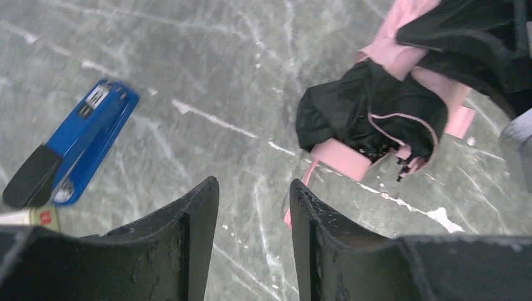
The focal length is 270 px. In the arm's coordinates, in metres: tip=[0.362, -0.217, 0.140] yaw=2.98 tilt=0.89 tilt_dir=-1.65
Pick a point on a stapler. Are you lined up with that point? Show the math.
Stapler: pixel (52, 177)
Spot straight below the gripper: (273, 169)
Error right in the picture ≈ -0.205 m
Error up in the picture ≈ -0.007 m
Picture right, in the arm's axes = (cos(yaw), sin(yaw)) = (cos(2.98), sin(2.98)) = (-0.987, 0.161)
Picture up, in the arm's axes = (-sin(yaw), cos(yaw)) = (-0.161, -0.987)
Move = error right × picture right + error up × picture up = -0.205 × (-0.987, 0.161) + (-0.007) × (-0.161, -0.987) = (0.203, -0.026) m
New position = tip + move = (0.362, -0.217) + (0.203, -0.026) = (0.565, -0.243) m
Distance to move = √(0.203² + (-0.026)²) = 0.205 m
Lined up (within 0.02 m)? 0.205 ≥ 0.02, so no
